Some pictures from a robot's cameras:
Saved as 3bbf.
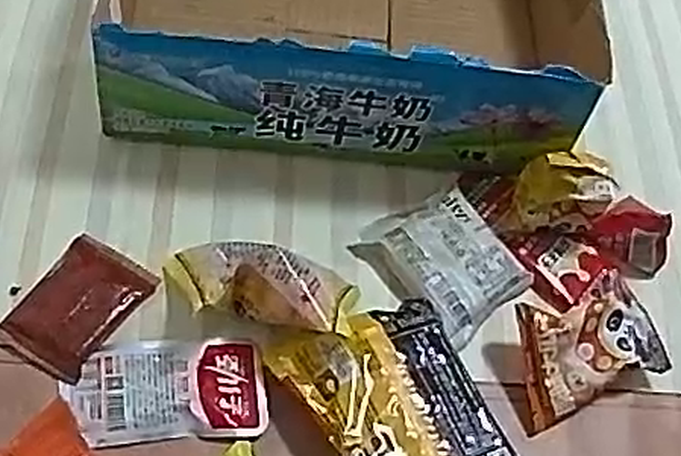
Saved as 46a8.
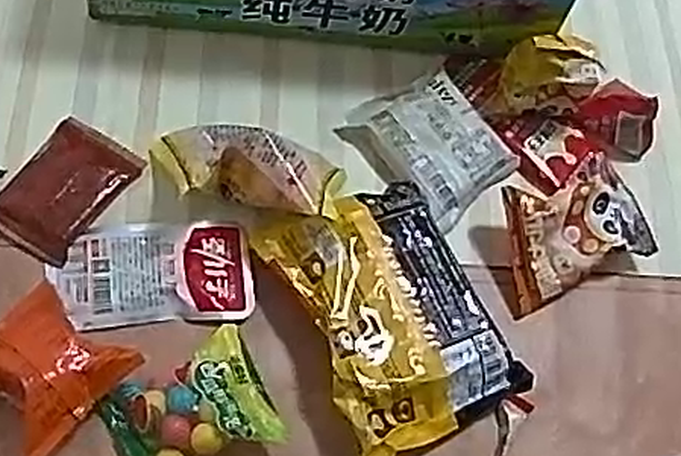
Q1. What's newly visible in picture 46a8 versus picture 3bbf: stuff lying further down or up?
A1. Down

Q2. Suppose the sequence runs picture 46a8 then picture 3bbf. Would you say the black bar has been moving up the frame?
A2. No

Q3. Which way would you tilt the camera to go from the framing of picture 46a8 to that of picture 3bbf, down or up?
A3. Up

